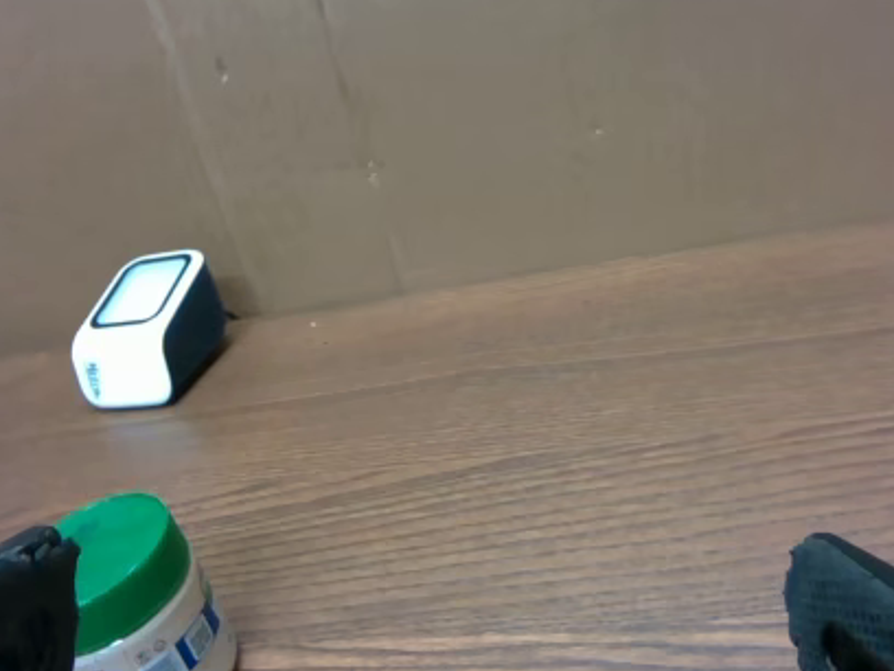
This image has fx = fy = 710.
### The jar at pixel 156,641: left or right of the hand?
Left, I think.

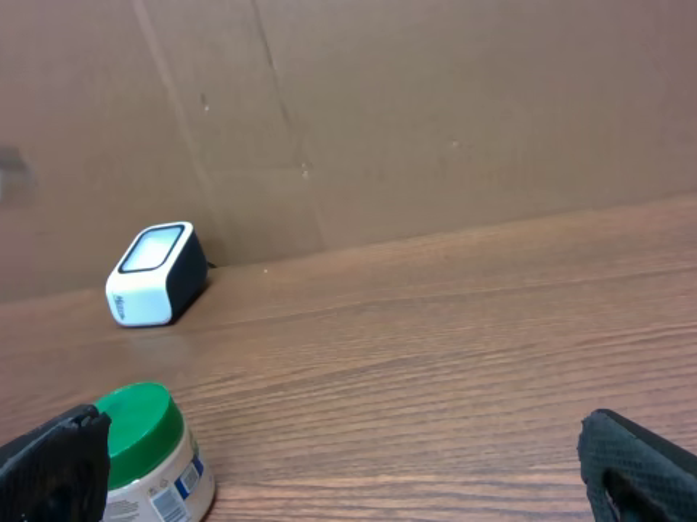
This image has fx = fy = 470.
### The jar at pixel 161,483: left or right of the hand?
Left, I think.

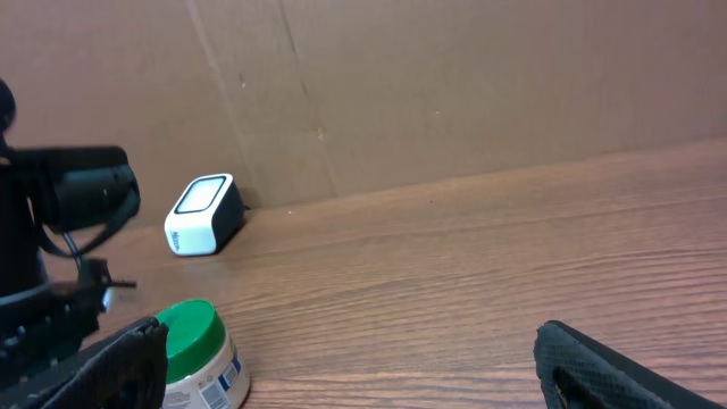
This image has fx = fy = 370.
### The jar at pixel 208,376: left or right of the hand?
Left, I think.

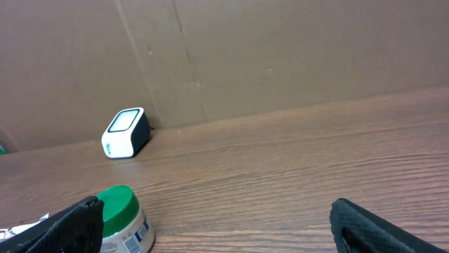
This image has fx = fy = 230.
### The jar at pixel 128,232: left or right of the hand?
Left, I think.

